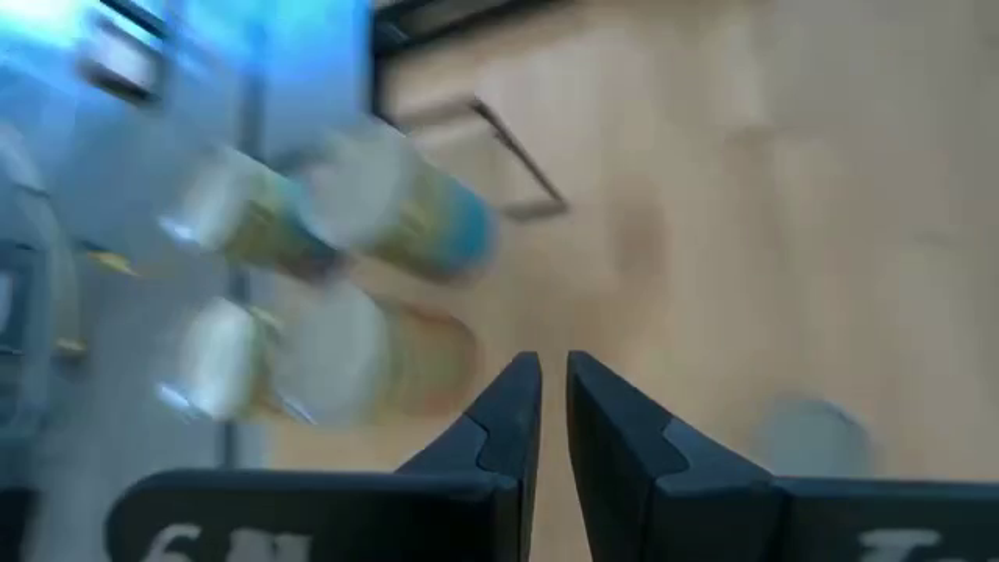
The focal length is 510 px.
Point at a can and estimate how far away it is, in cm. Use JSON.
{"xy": [234, 217], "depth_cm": 29.4}
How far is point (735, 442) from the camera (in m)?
0.380
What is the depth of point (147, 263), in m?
2.177
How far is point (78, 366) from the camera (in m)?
2.211
